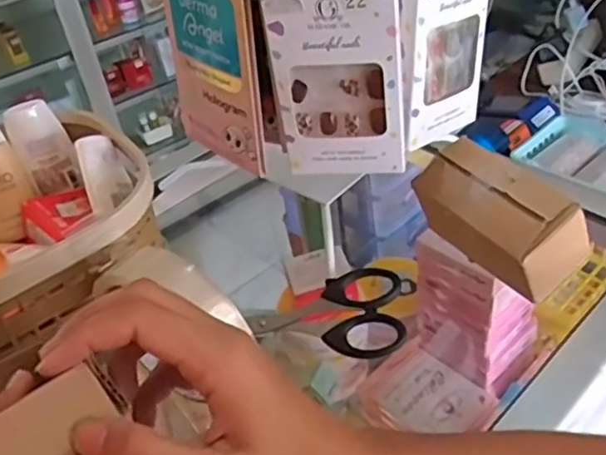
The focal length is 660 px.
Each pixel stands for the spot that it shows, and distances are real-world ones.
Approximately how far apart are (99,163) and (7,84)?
1.785 metres

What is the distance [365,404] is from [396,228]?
0.675 ft

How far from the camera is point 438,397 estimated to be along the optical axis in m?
0.572

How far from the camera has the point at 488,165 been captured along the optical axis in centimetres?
40.9

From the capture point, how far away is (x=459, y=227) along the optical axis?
413 millimetres

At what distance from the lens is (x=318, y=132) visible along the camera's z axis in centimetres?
38.5

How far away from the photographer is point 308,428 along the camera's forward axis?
26.8cm

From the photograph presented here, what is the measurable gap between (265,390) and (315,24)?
0.184 meters

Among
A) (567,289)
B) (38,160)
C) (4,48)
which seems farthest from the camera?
(4,48)

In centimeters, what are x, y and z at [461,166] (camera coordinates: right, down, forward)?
(10.2, -3.9, 41.9)

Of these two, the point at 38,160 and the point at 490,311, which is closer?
the point at 38,160

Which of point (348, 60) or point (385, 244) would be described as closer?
point (348, 60)

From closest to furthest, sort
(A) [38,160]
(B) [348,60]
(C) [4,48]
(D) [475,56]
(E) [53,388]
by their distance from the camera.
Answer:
1. (E) [53,388]
2. (B) [348,60]
3. (D) [475,56]
4. (A) [38,160]
5. (C) [4,48]

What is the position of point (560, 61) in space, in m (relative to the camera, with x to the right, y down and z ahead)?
(0.420, -0.269, 1.039)

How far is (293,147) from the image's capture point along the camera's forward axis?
390 mm

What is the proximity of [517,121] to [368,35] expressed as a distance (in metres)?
0.649

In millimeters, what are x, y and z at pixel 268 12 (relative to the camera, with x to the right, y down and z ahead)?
(-17, -110, 337)

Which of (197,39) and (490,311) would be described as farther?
(490,311)

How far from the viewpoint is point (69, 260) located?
1.156 feet

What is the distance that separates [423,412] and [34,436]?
38.5cm

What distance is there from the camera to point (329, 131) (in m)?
0.383

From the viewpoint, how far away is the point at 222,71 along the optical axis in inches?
14.78

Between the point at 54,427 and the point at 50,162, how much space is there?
0.242m
